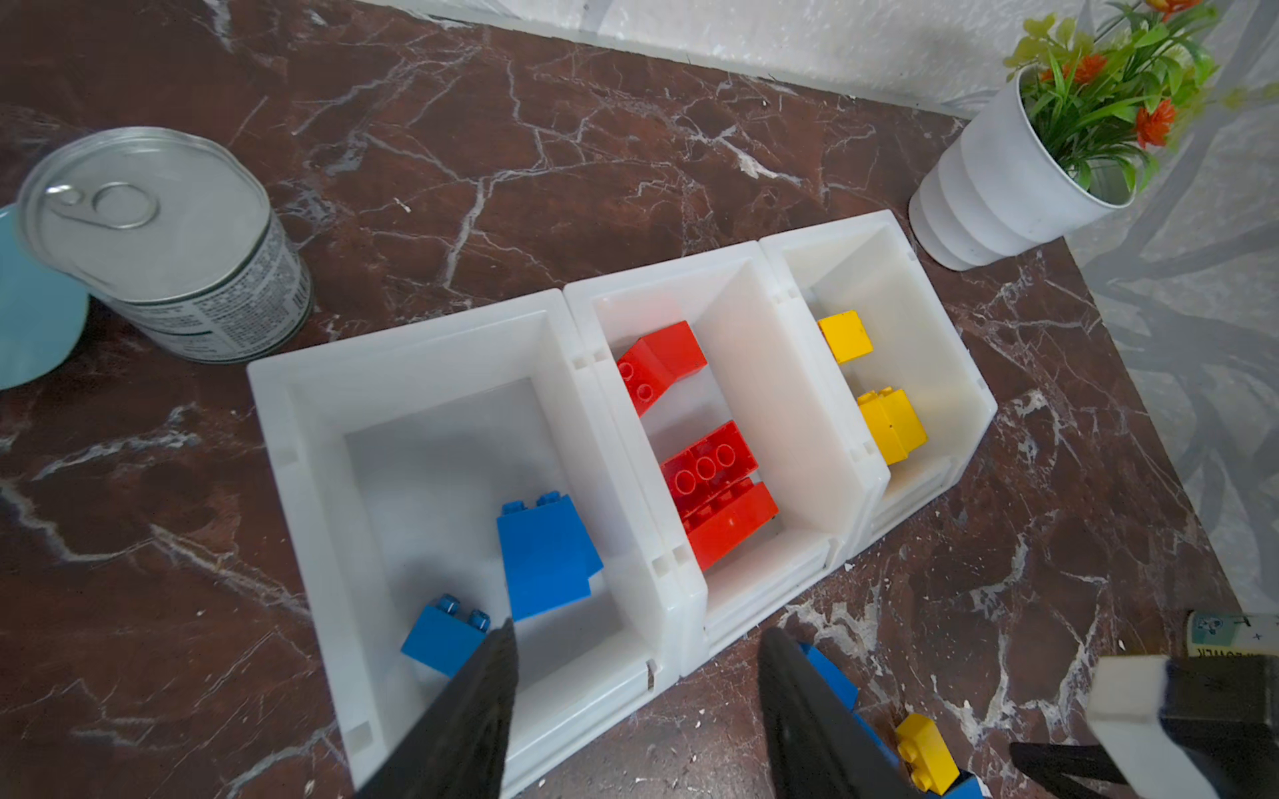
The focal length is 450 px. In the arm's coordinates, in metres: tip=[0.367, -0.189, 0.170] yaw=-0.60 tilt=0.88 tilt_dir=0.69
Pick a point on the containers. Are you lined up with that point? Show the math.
Containers: at (761, 387)
Where the gripper would land if it went straight down: (535, 614)
Error right in the image ≈ 0.122 m
Error up in the image ≈ 0.117 m
Image right, in the arm's axes = (cos(yaw), sin(yaw)) = (cos(-0.60), sin(-0.60)) = (0.825, -0.565)
Image up, in the arm's axes = (-sin(yaw), cos(yaw)) = (0.565, 0.825)
Move = error right × image right + error up × image up = 0.122 × (0.825, -0.565) + 0.117 × (0.565, 0.825) = (0.167, 0.028) m
Target = tip + move = (0.367, -0.189) + (0.167, 0.028) = (0.534, -0.161) m
Length of the move = √(0.167² + 0.028²) = 0.169 m
Lined up (within 0.02 m)? 0.169 ≥ 0.02, so no
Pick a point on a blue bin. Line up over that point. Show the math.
Blue bin: at (297, 428)
Where the gripper would land if it went straight down: (535, 614)
Error right in the image ≈ -0.098 m
Error up in the image ≈ 0.062 m
Image right, in the arm's axes = (cos(yaw), sin(yaw)) = (cos(-0.60), sin(-0.60)) = (0.825, -0.565)
Image up, in the arm's axes = (-sin(yaw), cos(yaw)) = (0.565, 0.825)
Move = error right × image right + error up × image up = -0.098 × (0.825, -0.565) + 0.062 × (0.565, 0.825) = (-0.046, 0.107) m
Target = tip + move = (0.367, -0.189) + (-0.046, 0.107) = (0.321, -0.082) m
Length of the move = √((-0.046)² + 0.107²) = 0.116 m
Lined up already (within 0.02 m)? 0.116 ≥ 0.02, so no
